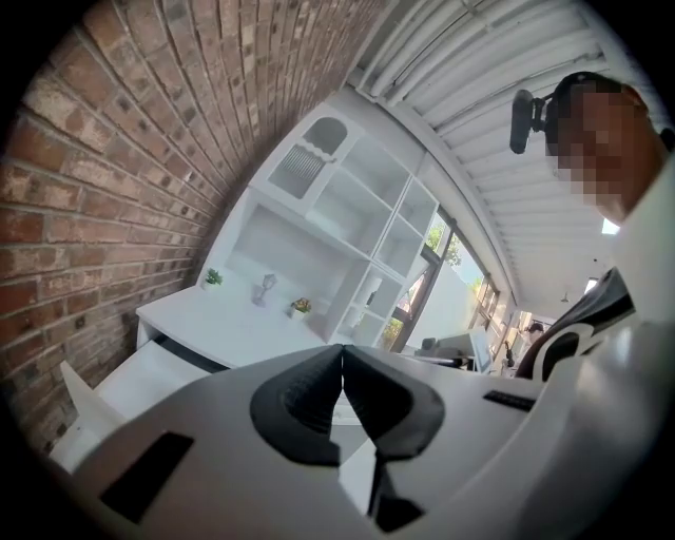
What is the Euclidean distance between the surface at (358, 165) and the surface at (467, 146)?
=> 140.2 cm
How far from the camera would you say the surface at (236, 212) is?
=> 63.0 cm
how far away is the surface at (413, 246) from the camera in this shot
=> 99.8 cm
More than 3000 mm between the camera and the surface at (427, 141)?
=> nope
